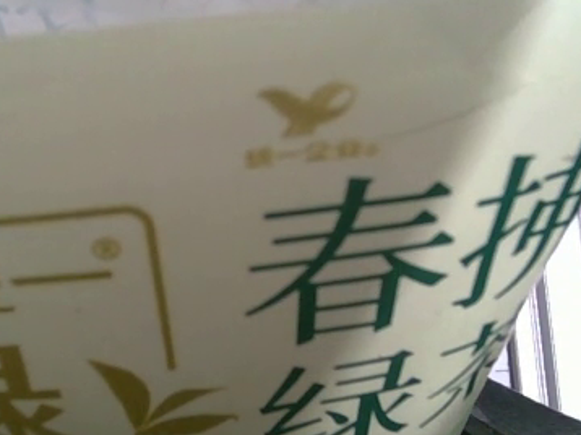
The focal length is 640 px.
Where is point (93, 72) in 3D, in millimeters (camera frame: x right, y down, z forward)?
(-13, -9, 41)

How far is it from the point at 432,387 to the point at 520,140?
0.028 meters

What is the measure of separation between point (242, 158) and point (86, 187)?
11 millimetres

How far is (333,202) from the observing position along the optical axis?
1.89 inches

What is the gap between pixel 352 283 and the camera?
0.174 feet

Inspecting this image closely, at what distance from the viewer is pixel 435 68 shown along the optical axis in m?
0.045

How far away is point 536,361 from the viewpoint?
0.349 m

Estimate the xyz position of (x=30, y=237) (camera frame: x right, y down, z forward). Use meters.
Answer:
(-0.019, 0.001, 0.045)

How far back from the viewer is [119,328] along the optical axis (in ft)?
0.169

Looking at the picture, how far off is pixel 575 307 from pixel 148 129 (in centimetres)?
35.4

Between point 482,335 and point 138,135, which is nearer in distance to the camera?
point 138,135

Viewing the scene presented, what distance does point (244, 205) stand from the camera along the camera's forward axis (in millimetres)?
47

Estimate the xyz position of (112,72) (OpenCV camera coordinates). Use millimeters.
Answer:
(-12, -9, 41)

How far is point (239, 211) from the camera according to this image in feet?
0.154

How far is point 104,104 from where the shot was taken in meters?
0.042

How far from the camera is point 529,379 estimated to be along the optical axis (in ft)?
1.139

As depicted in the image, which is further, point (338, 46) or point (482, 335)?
point (482, 335)
